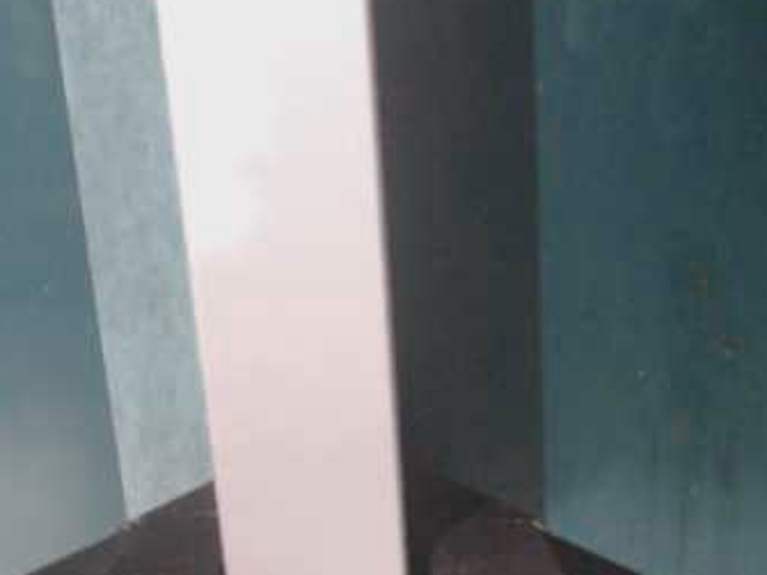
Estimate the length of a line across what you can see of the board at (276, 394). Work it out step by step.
Real span: about 1.5 cm
Opposite edges: (205, 399), (395, 387)
Span in the image = sqrt((395 - 205)^2 + (399 - 387)^2) = 190 px
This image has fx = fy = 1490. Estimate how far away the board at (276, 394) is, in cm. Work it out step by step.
Depth = focal length * real span / span in the image = 1490 * 1.5 / 190 = 11.8 cm
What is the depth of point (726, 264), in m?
0.16
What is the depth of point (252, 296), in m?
0.11
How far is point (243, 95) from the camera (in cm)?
10.6
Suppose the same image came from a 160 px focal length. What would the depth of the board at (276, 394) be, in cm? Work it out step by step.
Depth = focal length * real span / span in the image = 160 * 1.5 / 190 = 1.3 cm
